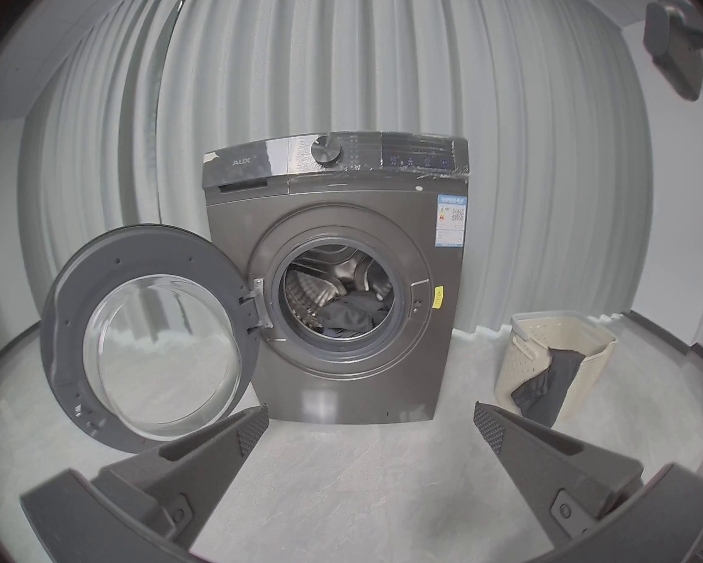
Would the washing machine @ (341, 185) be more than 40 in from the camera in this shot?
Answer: No.
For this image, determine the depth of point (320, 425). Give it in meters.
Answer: 0.667 m.
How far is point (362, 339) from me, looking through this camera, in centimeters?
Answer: 60.3 cm.
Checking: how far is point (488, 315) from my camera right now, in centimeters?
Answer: 113.3 cm.
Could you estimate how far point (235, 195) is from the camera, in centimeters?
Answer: 44.0 cm.
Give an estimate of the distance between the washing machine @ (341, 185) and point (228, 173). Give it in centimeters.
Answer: 25.0 cm.
